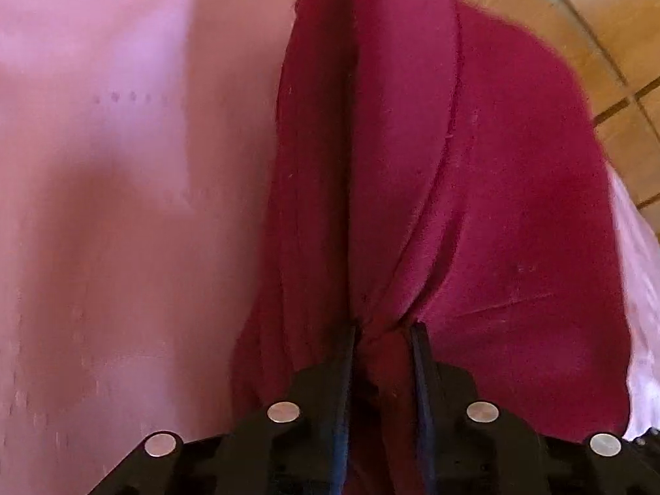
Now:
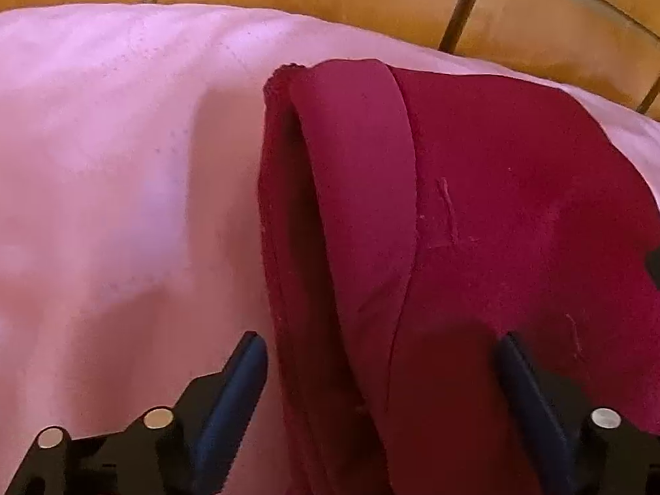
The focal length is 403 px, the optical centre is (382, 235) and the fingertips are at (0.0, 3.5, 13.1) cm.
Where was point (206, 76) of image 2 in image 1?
out of view
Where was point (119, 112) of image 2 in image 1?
out of view
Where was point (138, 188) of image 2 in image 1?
[152, 22]
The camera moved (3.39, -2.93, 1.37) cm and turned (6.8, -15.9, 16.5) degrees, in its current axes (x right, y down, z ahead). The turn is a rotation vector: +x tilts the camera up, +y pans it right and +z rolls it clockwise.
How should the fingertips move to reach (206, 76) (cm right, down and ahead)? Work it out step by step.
In image 1: out of view, so can't triangulate
Estimated depth ≈ 24.3 cm
Right of the camera ≈ -12.1 cm
Down from the camera ≈ -10.9 cm
From the fingertips = (right, down, depth) - fingertips = (-12.1, -10.9, 24.3) - (0.0, 3.5, 13.1) = (-12.1, -14.4, 11.2) cm
Would closing now pinch that exact spot? no
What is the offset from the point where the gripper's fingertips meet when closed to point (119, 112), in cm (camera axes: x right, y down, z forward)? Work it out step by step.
In image 1: out of view, so can't triangulate
Estimated depth ≈ 19.9 cm
Right of the camera ≈ -16.0 cm
Down from the camera ≈ -7.5 cm
From the fingertips = (right, down, depth) - fingertips = (-16.0, -7.5, 19.9) - (0.0, 3.5, 13.1) = (-16.0, -11.0, 6.8) cm
Would closing now pinch that exact spot? no
